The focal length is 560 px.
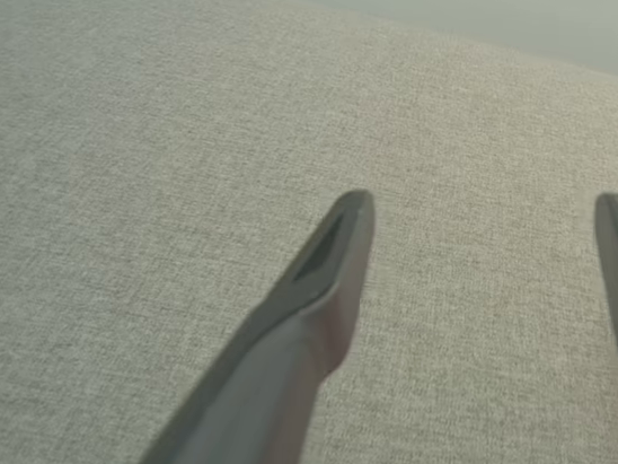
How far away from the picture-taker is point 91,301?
21.8cm

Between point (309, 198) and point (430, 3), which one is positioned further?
point (430, 3)

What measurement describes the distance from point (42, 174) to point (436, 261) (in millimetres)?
168

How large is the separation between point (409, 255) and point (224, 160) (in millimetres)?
99

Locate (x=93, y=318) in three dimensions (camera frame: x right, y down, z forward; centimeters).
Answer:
(-7.0, 2.8, 21.3)

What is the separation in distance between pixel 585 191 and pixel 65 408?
23.5cm

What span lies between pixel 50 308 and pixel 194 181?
0.075m

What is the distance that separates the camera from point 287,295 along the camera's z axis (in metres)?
0.085

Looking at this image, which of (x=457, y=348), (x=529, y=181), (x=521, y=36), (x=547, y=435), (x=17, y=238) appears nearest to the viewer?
(x=547, y=435)

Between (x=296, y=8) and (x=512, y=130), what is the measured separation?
0.206 metres

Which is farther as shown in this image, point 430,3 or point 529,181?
point 430,3

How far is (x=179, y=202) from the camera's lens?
251 millimetres

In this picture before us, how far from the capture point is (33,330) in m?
0.211

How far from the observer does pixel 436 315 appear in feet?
0.690

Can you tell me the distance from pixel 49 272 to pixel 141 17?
21.7cm

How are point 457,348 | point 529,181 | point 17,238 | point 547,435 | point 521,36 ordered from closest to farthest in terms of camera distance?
point 547,435, point 457,348, point 17,238, point 529,181, point 521,36

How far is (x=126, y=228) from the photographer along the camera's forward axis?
241 millimetres

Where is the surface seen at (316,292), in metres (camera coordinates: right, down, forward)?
(0.001, 0.009, 0.084)

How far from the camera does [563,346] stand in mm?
200

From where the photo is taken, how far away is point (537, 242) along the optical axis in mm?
237

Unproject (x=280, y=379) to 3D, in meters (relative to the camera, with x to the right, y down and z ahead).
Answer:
(-0.003, 0.019, 0.075)

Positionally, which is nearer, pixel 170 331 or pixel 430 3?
pixel 170 331

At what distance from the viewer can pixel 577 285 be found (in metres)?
0.220
